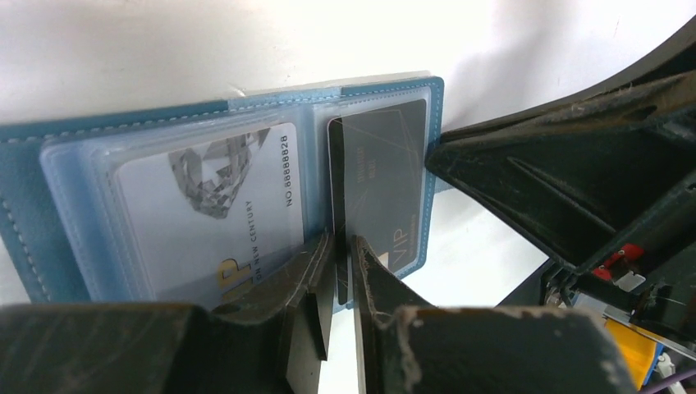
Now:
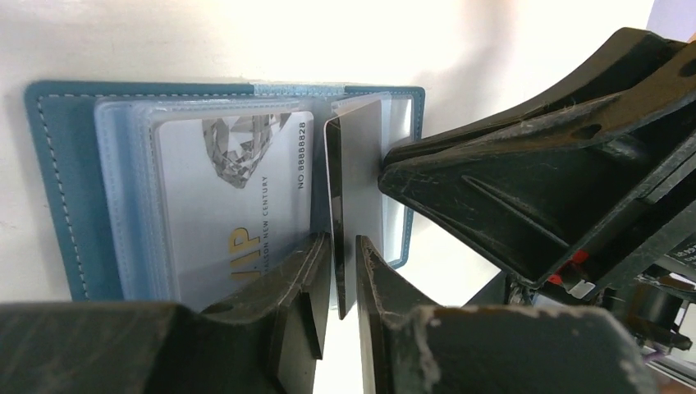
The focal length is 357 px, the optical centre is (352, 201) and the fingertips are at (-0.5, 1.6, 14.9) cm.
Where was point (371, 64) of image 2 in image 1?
[375, 58]
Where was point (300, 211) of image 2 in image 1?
[291, 228]
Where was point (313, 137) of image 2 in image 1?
[300, 147]
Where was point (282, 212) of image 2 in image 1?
[272, 231]
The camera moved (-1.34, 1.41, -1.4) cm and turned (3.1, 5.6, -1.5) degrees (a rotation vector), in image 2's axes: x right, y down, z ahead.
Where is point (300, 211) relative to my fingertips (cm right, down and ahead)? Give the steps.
Same point in image 1: (291, 228)
Lens distortion: small
Corrected for the turn = (291, 228) rotated by (-3.1, -5.6, 1.5) degrees = (253, 246)
Parallax in x = 253 - 300 = -47 px
Pixels from centre = 253 - 352 = -99 px
Depth = (focal length · move right - pixels from centre · move ahead) / parallax = (357 · (-1.34) - (-99) · (-1.4)) / (-47) = (-478.38 - 138.6) / (-47) = -616.98 / (-47) = 13.1 cm
Right of the camera = (x - centre x) · depth / focal length = (300 - 352) · 13.1 / 357 = -1.9 cm
Down from the camera = (y - centre y) · depth / focal length = (211 - 201) · 13.1 / 357 = 0.4 cm
From the fingertips = (right, down, depth) - fingertips = (-1.9, 0.4, 13.1) - (-0.5, 1.6, 14.9) = (-1.4, -1.2, -1.8) cm
If I closed now, would that point be between the fingertips? no
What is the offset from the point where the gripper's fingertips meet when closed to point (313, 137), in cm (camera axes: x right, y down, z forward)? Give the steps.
Same point in image 1: (300, 147)
Lens distortion: small
Corrected for the turn = (300, 147) rotated by (-3.1, -5.6, 1.5) degrees = (265, 164)
Parallax in x = 265 - 313 = -48 px
Pixels from centre = 265 - 352 = -87 px
Depth = (focal length · move right - pixels from centre · move ahead) / parallax = (357 · (-1.34) - (-87) · (-1.4)) / (-48) = (-478.38 - 121.8) / (-48) = -600.18 / (-48) = 12.5 cm
Right of the camera = (x - centre x) · depth / focal length = (313 - 352) · 12.5 / 357 = -1.4 cm
Down from the camera = (y - centre y) · depth / focal length = (137 - 201) · 12.5 / 357 = -2.2 cm
From the fingertips = (right, down, depth) - fingertips = (-1.4, -2.2, 12.5) - (-0.5, 1.6, 14.9) = (-0.9, -3.8, -2.4) cm
If I closed now, would that point be between the fingertips? no
